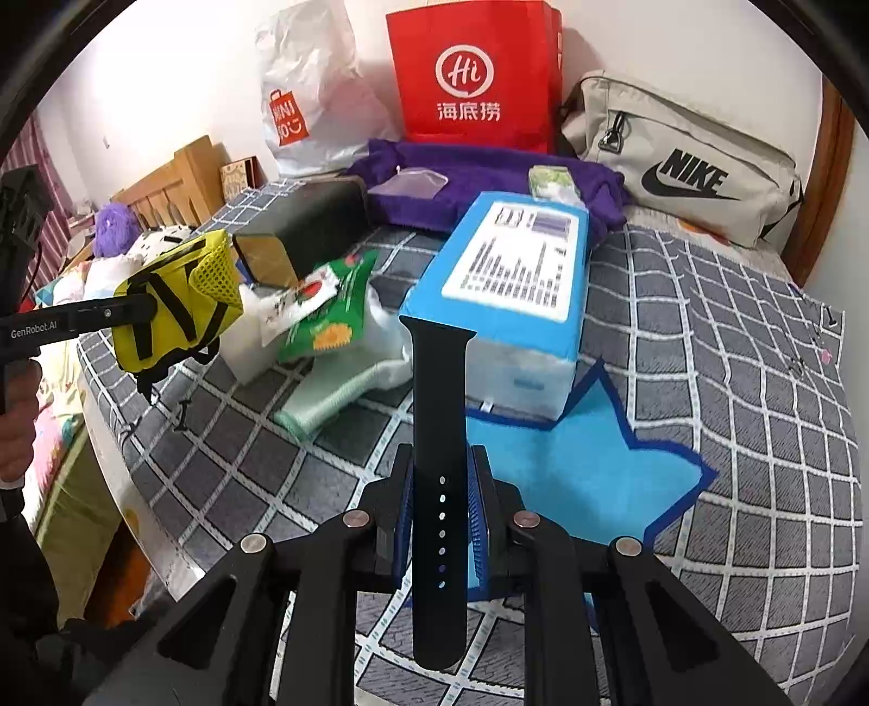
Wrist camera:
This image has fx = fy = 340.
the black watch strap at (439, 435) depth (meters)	0.112
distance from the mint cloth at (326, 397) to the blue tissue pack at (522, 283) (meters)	0.117
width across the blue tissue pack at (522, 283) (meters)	0.086
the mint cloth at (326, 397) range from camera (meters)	0.166
